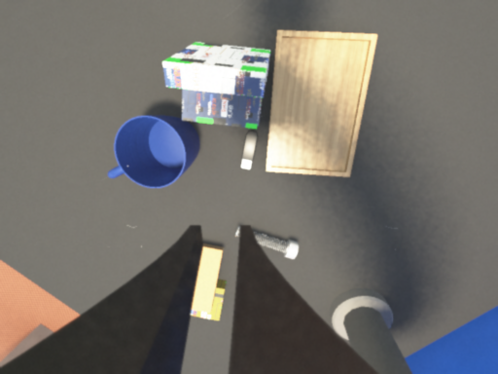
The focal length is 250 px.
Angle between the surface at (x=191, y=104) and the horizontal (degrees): 0 degrees
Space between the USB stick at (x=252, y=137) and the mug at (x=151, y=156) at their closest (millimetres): 56 millimetres
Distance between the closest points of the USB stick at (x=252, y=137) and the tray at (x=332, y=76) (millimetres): 14 millimetres
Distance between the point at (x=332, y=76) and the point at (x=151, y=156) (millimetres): 244 millimetres
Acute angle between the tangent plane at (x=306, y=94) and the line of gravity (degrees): 90 degrees
